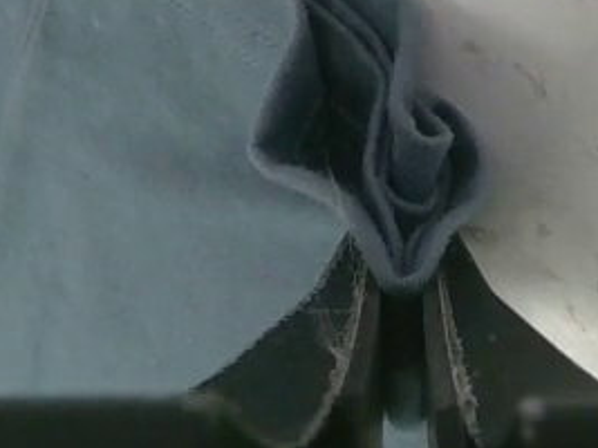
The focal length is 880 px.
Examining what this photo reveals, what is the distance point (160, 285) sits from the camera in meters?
0.20

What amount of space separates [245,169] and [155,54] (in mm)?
28

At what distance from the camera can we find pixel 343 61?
142 mm

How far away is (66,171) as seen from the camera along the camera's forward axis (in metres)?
0.21

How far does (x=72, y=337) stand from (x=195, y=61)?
0.10 meters

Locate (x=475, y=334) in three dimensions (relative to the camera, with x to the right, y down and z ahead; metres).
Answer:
(0.019, 0.012, 0.095)

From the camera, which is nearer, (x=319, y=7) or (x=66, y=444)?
(x=66, y=444)

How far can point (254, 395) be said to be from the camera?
0.269ft

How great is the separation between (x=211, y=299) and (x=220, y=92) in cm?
5.1

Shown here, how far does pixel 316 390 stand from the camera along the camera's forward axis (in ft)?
0.27

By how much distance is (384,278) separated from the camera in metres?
0.12

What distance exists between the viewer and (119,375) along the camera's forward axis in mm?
230

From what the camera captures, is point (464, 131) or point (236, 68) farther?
point (236, 68)

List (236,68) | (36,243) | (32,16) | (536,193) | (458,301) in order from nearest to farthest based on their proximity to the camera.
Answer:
1. (458,301)
2. (536,193)
3. (236,68)
4. (32,16)
5. (36,243)

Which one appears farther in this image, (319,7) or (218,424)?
(319,7)

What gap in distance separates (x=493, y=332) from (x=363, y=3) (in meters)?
0.06

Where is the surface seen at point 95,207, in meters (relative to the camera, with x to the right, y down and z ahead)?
(-0.045, -0.004, 0.205)

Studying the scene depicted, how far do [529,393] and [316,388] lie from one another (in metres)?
0.02

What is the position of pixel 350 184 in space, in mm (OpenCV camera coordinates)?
(9, -7, 144)

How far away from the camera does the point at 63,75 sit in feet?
0.63

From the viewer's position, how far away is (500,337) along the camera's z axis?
0.09 m

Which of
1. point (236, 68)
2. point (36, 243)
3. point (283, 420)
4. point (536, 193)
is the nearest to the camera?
point (283, 420)

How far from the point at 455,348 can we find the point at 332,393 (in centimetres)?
1.9
